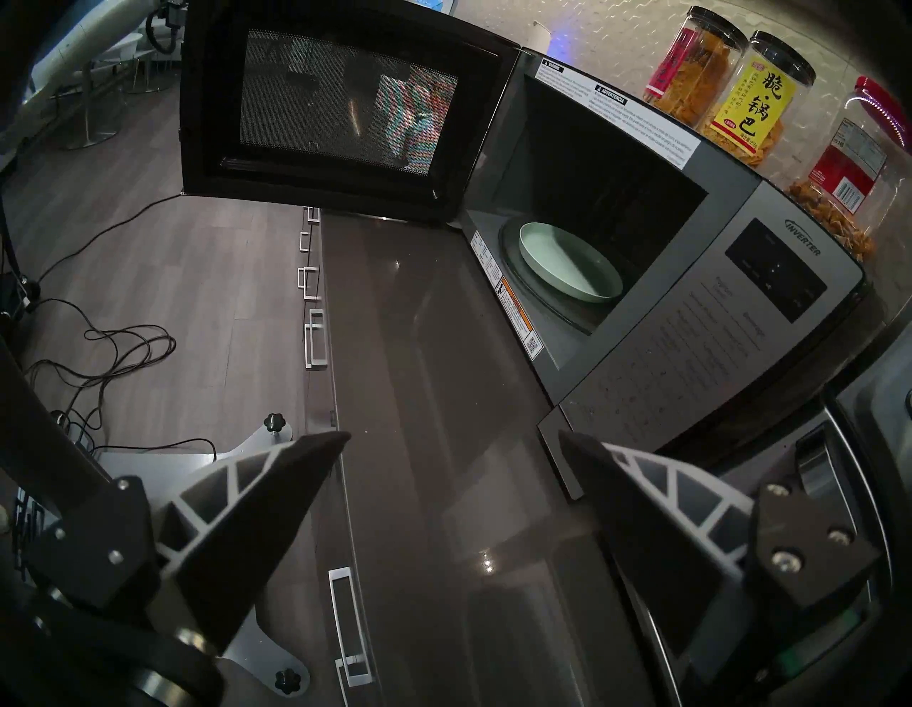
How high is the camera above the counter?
It's 29.6 cm up.
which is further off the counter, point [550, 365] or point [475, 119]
It's point [475, 119].
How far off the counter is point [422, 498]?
Its height is 0.0 cm.
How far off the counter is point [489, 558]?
Its height is 0.0 cm.
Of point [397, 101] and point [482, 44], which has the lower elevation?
Point [397, 101] is lower.
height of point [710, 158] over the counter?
It's 29.2 cm up.
